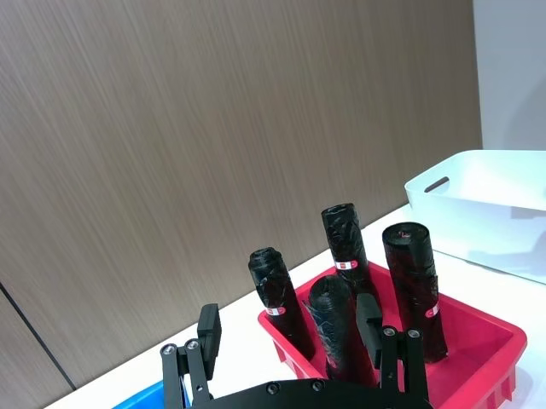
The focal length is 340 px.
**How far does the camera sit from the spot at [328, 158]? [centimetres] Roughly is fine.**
65 cm

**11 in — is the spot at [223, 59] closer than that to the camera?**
No

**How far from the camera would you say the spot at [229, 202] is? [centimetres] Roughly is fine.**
58 cm

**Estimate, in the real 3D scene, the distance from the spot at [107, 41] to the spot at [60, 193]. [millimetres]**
219 mm

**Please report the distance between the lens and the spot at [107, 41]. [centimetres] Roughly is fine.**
45 cm

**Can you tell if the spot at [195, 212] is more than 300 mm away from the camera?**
Yes

